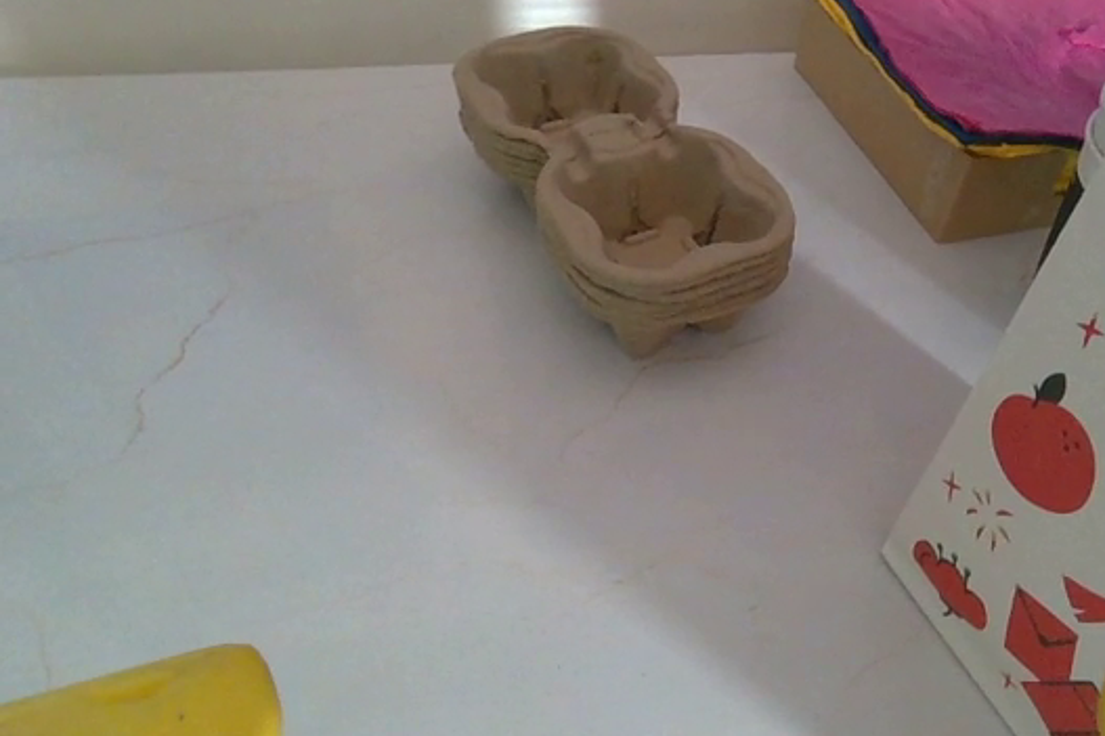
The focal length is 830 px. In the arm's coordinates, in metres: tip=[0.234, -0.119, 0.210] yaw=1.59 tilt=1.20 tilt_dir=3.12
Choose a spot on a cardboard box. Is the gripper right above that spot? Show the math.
Cardboard box: pixel (961, 196)
Going straight down, the gripper lands: below the image
Gap right in the image: about 0.171 m
Gap up in the image: about 0.338 m
Image right, in the arm's axes = (cos(yaw), sin(yaw)) = (cos(1.59), sin(1.59)) = (-0.019, 1.000)
Image up, in the arm's axes = (-sin(yaw), cos(yaw)) = (-1.000, -0.019)
Move = gap right * image right + gap up * image up = 0.171 * (-0.019, 1.000) + 0.338 * (-1.000, -0.019) = (-0.341, 0.165) m
New position = tip + move = (0.234, -0.119) + (-0.341, 0.165) = (-0.107, 0.046) m
Distance to move = sqrt((-0.341)^2 + 0.165^2) = 0.379 m
Lined up (within 0.02 m)? 0.379 >= 0.02, so no
